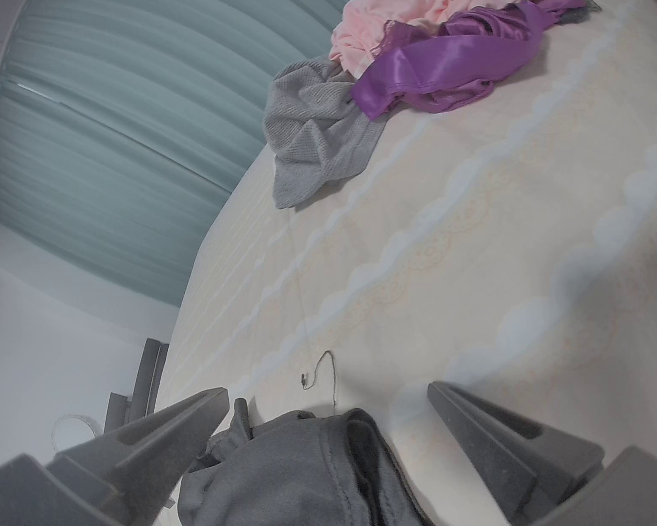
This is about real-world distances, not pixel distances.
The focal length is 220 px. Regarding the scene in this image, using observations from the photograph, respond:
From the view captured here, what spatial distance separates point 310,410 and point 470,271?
0.122m

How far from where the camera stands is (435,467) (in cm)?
6.2

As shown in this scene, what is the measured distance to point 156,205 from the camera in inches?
54.54

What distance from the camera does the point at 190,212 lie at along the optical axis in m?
1.501

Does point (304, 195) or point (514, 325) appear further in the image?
point (304, 195)

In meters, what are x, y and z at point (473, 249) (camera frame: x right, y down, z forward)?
(0.069, -0.008, 0.094)

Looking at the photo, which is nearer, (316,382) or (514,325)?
(514,325)

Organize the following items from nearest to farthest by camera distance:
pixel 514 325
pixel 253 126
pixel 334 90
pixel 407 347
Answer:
pixel 514 325 < pixel 407 347 < pixel 334 90 < pixel 253 126

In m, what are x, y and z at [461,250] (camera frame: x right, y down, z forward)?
(0.065, -0.007, 0.099)

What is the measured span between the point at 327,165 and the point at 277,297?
134mm

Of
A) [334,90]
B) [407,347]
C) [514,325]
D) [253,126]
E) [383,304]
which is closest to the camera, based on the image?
[514,325]

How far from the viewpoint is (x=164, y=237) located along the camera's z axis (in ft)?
5.218

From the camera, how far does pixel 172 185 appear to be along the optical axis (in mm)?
1316

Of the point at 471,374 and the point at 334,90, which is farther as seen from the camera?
the point at 334,90

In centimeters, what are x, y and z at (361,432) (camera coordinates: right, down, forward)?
(1.6, 7.9, 8.6)

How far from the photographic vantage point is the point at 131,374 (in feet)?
5.058

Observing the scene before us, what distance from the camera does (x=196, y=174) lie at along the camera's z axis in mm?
1320

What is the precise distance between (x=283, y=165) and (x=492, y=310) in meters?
0.261

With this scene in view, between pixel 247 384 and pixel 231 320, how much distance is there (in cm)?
12.3

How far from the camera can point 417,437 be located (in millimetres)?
74

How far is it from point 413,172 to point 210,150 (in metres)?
1.515

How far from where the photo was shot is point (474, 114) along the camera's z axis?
0.406 feet

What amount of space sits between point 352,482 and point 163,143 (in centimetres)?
173.3
